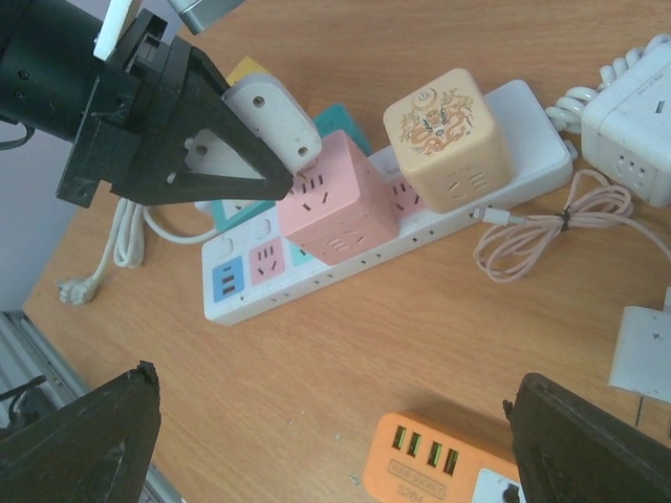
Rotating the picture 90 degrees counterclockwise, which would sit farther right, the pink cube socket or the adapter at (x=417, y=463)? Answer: the adapter
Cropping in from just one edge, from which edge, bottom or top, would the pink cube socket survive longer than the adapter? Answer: bottom
